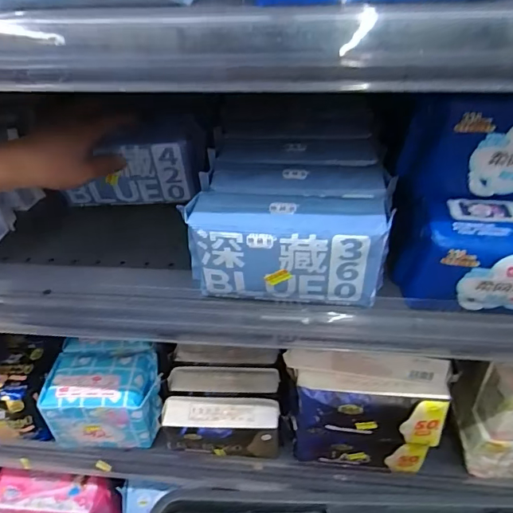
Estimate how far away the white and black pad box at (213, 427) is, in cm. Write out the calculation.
Endpoints: (161, 424), (278, 428)
Real size ~ 15.8 cm
Size in the image = sqrt((278 - 161)**2 + (428 - 424)**2) = 117 px
Focal length ~ 450 px
Distance = focal length * real size / size in the image = 450 * 15.8 / 117 = 60.8 cm
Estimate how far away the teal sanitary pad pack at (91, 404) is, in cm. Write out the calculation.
Endpoints: (37, 400), (161, 400)
Real size ~ 17.6 cm
Size in the image = 161 - 37 = 124 px
Distance = focal length * real size / size in the image = 450 * 17.6 / 124 = 63.9 cm
